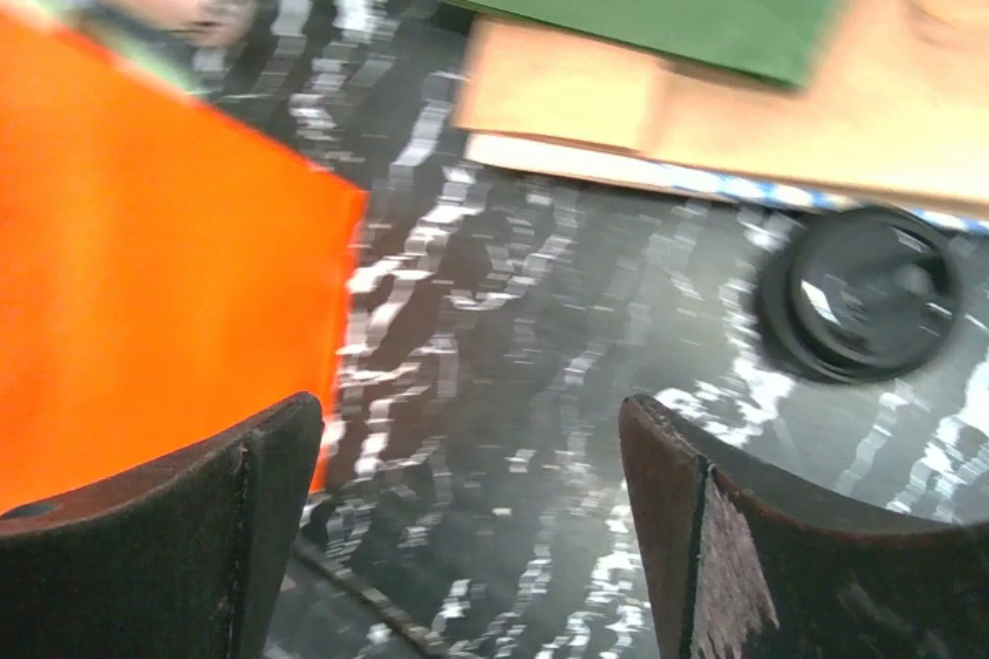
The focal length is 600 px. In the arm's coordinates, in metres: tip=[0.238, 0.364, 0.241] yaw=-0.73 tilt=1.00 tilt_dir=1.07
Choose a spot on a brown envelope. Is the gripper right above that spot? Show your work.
Brown envelope: at (930, 124)
Where the gripper would land: (601, 394)
Offset right in the picture: about 0.161 m
Offset up in the picture: about 0.124 m
Picture right, in the arm's axes = (cos(yaw), sin(yaw)) = (cos(-0.73), sin(-0.73)) = (0.745, -0.667)
Picture up, in the arm's axes = (-sin(yaw), cos(yaw)) = (0.667, 0.745)
Move = offset right * picture right + offset up * picture up = 0.161 * (0.745, -0.667) + 0.124 * (0.667, 0.745) = (0.203, -0.015) m
New position = tip + move = (0.238, 0.364) + (0.203, -0.015) = (0.441, 0.349) m
Distance to move = sqrt(0.203^2 + (-0.015)^2) = 0.204 m
Lined up (within 0.02 m)? 0.204 >= 0.02, so no
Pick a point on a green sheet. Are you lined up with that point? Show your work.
Green sheet: at (756, 37)
Where the gripper would land: (601, 394)
Offset right in the picture: about 0.088 m
Offset up in the picture: about 0.174 m
Picture right, in the arm's axes = (cos(yaw), sin(yaw)) = (cos(-0.73), sin(-0.73)) = (0.745, -0.667)
Picture up, in the arm's axes = (-sin(yaw), cos(yaw)) = (0.667, 0.745)
Move = offset right * picture right + offset up * picture up = 0.088 * (0.745, -0.667) + 0.174 * (0.667, 0.745) = (0.182, 0.071) m
New position = tip + move = (0.238, 0.364) + (0.182, 0.071) = (0.420, 0.435) m
Distance to move = sqrt(0.182^2 + 0.071^2) = 0.195 m
Lined up (within 0.02 m)? 0.195 >= 0.02, so no
